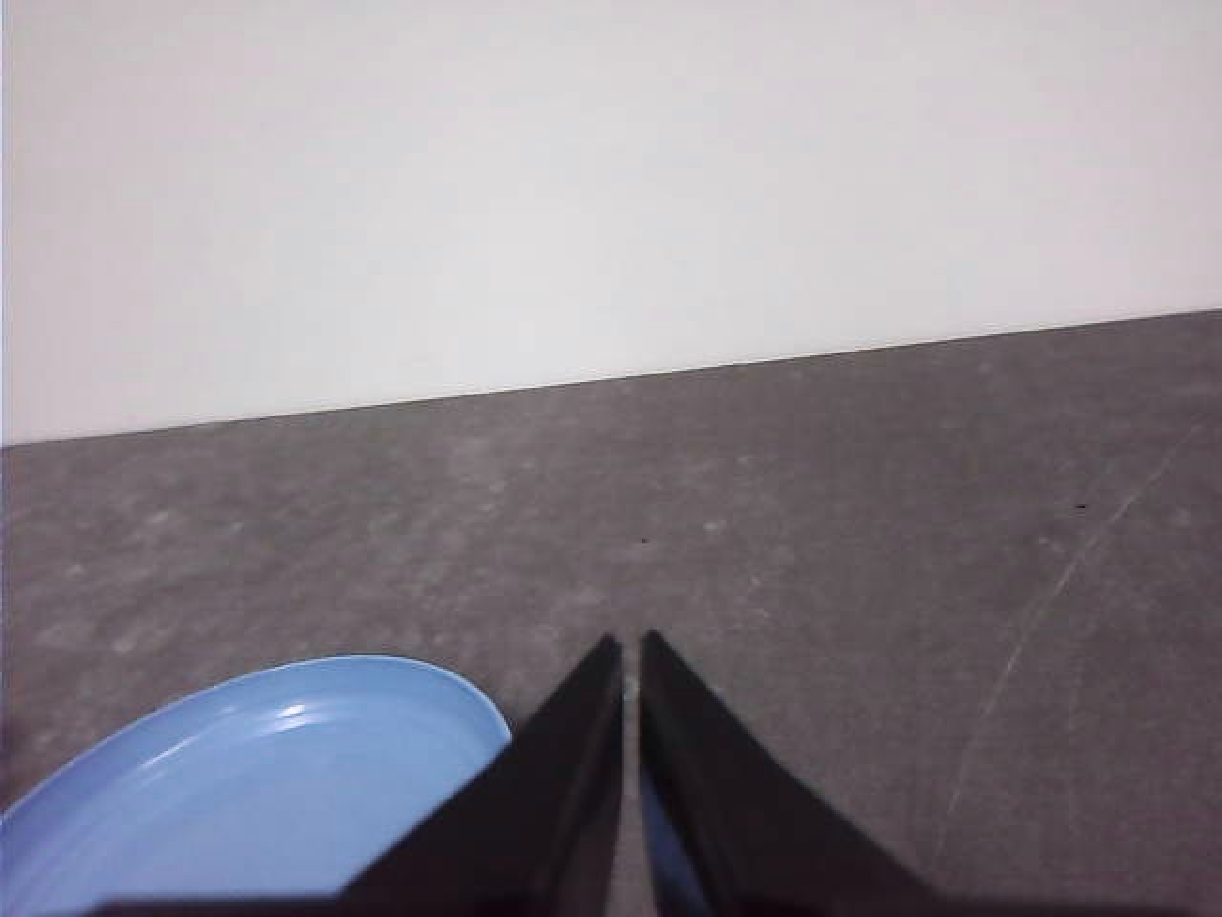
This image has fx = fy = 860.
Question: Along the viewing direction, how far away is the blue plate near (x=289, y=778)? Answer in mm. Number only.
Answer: 340

